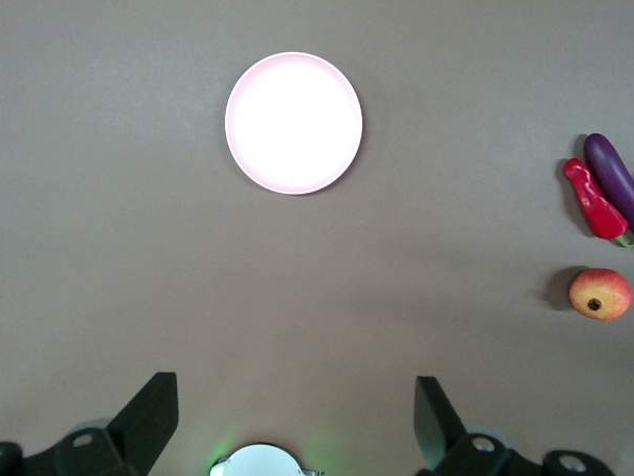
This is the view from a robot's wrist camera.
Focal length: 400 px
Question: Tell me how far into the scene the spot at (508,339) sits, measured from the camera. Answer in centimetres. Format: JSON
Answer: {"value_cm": 65.8}

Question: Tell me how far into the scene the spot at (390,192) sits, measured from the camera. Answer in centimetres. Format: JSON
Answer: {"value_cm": 62.2}

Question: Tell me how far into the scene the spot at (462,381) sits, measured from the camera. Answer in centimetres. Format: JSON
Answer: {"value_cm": 67.4}

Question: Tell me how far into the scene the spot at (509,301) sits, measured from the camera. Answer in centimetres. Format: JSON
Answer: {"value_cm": 64.8}

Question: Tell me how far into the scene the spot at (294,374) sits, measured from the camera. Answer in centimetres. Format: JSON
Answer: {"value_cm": 68.2}

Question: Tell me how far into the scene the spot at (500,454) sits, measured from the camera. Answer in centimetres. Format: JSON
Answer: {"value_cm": 10.0}

